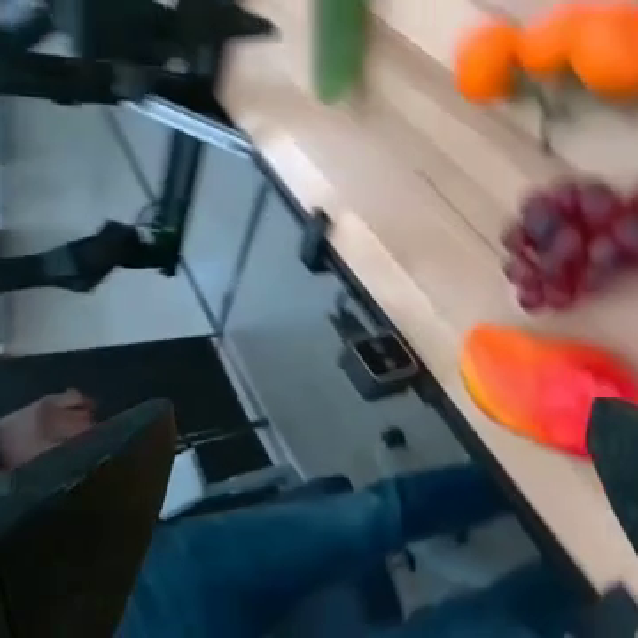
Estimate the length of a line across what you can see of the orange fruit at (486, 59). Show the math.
True size ~ 3.3 cm
Edge pixels: (456, 57), (516, 62)
Apparent size = sqrt((516 - 456)**2 + (62 - 57)**2) = 60 px
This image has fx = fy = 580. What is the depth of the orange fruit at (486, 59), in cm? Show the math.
Distance = focal length * true size / apparent size = 580 * 3.3 / 60 = 31.9 cm
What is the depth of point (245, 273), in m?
2.44
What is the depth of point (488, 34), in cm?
31.6
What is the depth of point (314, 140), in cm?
53.6
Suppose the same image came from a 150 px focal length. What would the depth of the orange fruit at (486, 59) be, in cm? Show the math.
Distance = focal length * true size / apparent size = 150 * 3.3 / 60 = 8.2 cm
